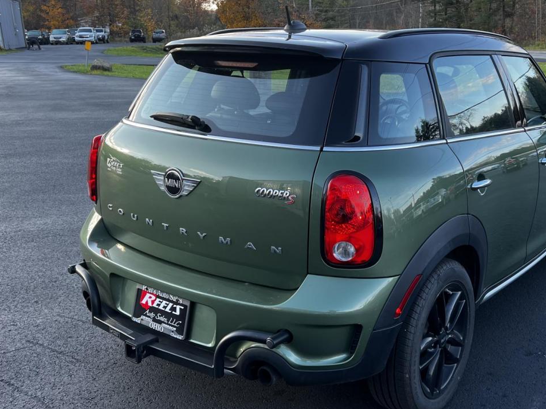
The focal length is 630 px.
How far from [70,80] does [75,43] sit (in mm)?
46486

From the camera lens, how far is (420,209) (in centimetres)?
267

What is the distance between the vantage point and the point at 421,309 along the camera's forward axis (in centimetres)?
272

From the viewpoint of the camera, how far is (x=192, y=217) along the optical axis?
280cm

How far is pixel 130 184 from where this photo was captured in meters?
3.08

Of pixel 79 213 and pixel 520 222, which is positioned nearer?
pixel 520 222

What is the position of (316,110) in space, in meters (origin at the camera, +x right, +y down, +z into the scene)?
(0.18, -0.40, 2.66)

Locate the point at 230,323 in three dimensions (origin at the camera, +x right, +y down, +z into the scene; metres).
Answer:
(-0.18, 0.49, 2.64)

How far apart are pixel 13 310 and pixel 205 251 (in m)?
2.04

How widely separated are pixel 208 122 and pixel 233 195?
0.45 metres

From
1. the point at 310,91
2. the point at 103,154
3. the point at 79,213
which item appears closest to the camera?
the point at 310,91

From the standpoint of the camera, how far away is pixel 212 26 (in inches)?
2331

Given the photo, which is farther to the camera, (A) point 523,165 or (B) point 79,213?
(B) point 79,213

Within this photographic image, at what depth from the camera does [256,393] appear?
10.6 feet

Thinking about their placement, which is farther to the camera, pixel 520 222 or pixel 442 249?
pixel 520 222

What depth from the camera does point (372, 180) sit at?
99.6 inches

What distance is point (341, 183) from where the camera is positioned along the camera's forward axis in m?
2.50

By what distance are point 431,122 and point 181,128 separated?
1178 mm

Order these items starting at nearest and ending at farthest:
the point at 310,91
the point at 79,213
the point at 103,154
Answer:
the point at 310,91 → the point at 103,154 → the point at 79,213

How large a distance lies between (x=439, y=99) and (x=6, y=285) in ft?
10.9

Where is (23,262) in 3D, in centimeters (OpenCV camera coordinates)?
(-194, 46, 511)

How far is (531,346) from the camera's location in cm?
363

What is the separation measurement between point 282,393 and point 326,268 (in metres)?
1.00
